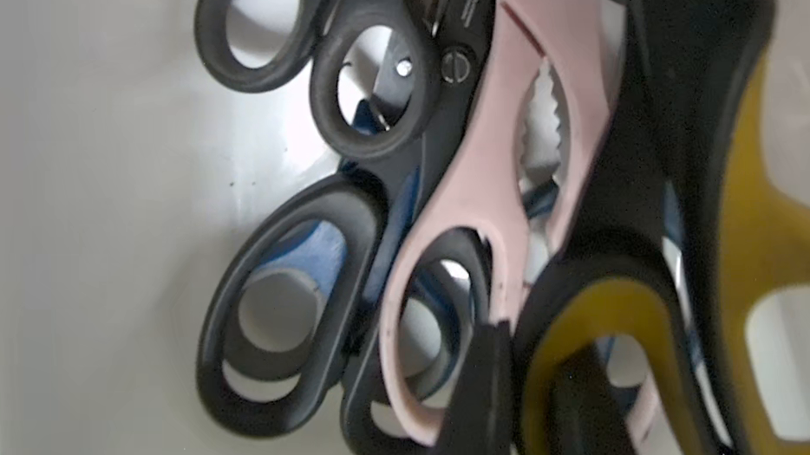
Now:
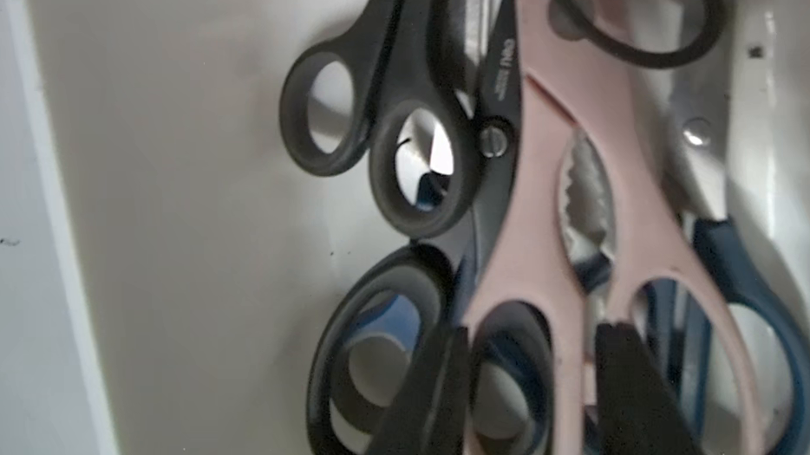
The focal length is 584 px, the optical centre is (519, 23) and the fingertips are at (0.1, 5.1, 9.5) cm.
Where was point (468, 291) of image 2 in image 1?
[402, 223]
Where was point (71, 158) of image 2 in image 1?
out of view
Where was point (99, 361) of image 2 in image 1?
out of view
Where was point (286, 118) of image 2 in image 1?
[204, 24]
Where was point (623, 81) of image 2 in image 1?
[596, 17]
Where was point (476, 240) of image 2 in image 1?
[419, 169]
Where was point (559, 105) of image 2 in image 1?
[531, 35]
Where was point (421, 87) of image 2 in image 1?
[387, 2]
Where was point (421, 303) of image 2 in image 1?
[350, 233]
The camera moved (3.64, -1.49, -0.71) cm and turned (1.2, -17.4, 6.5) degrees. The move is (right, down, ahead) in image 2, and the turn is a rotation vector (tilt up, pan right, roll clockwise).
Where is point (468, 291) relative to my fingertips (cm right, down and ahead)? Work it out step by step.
In image 1: (402, 223)
Lens distortion: small
Without the rotation = (402, 223) rotated by (-1.2, 17.4, -6.5) degrees = (605, 237)
Disparity in x = 605 - 468 = 137 px
Pixels from centre = 605 - 519 = 86 px
Depth = (focal length * move right - pixels from centre * move ahead) / disparity = (584 * 3.64 - 86 * (-0.71)) / 137 = (2125.76 - (-61.06)) / 137 = 2186.82 / 137 = 16.0 cm
Right of the camera: about -1.4 cm
Down from the camera: about 6.9 cm
Offset = (right, down, depth) - fingertips = (-1.4, 6.9, 16.0) - (0.1, 5.1, 9.5) = (-1.5, 1.8, 6.5) cm
If I closed now, would that point be between the fingertips? no
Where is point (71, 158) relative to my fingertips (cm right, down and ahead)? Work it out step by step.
In image 1: out of view, so can't triangulate
Depth: about 11.5 cm
Right of the camera: about -8.8 cm
Down from the camera: about 2.5 cm
Offset = (right, down, depth) - fingertips = (-8.8, 2.5, 11.5) - (0.1, 5.1, 9.5) = (-8.9, -2.6, 2.0) cm
If I closed now, would that point be between the fingertips? no
